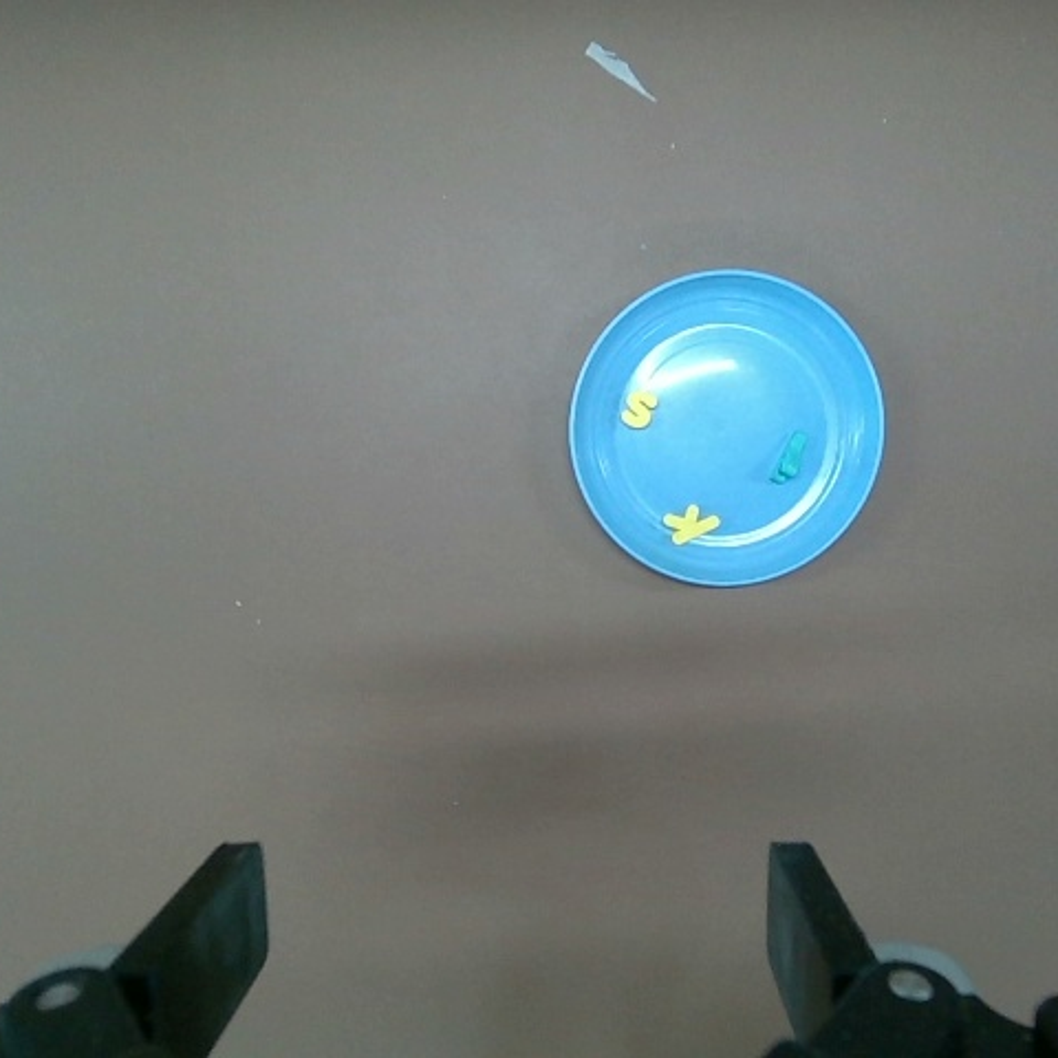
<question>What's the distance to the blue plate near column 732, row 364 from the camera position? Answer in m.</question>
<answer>roughly 0.549 m</answer>
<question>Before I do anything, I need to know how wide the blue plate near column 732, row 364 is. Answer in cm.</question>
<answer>roughly 19.8 cm</answer>
